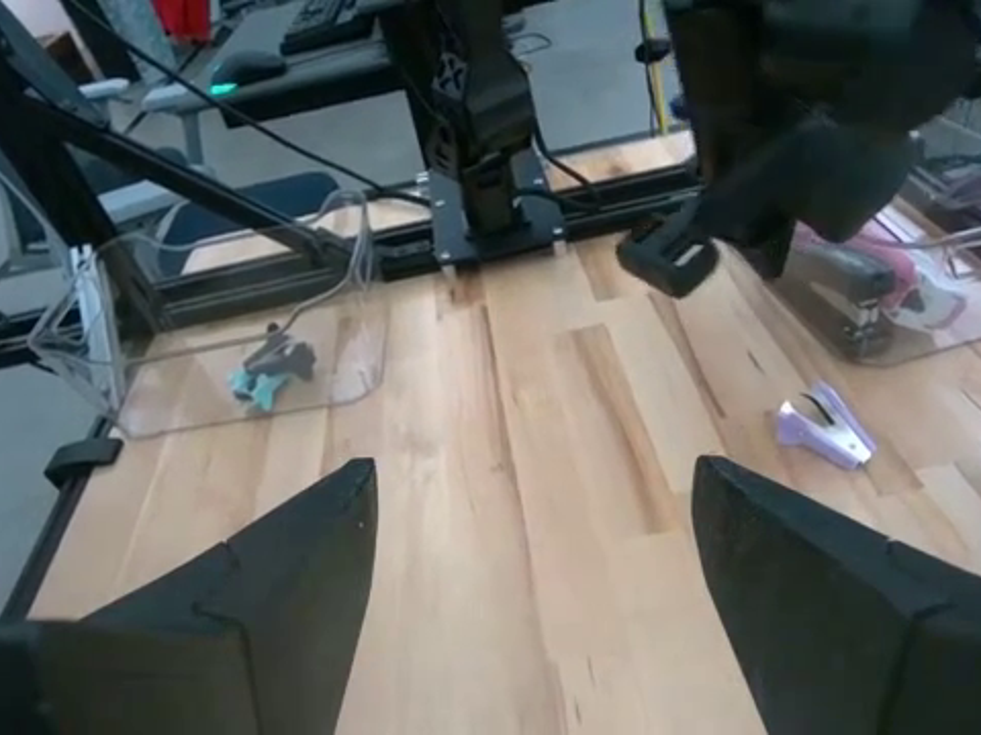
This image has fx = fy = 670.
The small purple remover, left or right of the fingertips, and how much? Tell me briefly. Probably 206 mm right.
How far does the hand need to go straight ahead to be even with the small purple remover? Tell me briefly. The small purple remover: 266 mm.
